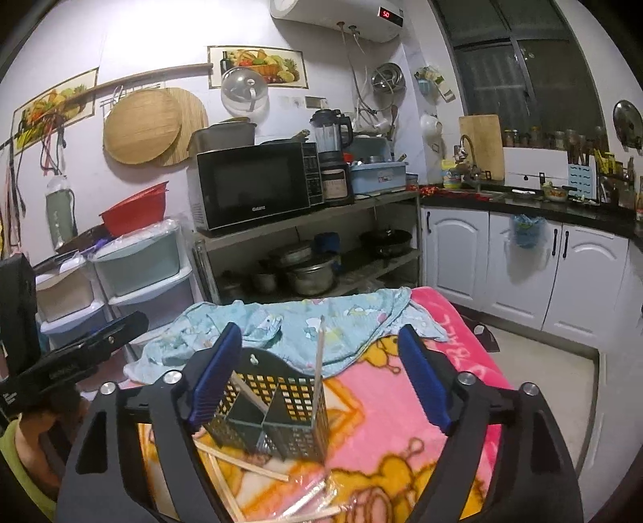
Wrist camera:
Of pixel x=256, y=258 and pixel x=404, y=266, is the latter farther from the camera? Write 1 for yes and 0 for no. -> 1
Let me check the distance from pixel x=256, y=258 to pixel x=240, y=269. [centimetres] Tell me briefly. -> approx 10 centimetres
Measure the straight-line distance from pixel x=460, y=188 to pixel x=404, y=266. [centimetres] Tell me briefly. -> Looks like 70 centimetres.
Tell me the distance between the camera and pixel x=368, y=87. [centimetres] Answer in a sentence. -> It's 139 centimetres away.
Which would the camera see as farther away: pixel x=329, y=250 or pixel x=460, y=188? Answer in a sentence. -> Pixel x=460, y=188 is more distant.
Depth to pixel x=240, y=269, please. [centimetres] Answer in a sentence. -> I'd say 117 centimetres.
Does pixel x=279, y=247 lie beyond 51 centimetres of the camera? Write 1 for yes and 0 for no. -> 1
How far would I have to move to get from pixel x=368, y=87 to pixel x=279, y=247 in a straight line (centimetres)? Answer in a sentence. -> It's about 130 centimetres.
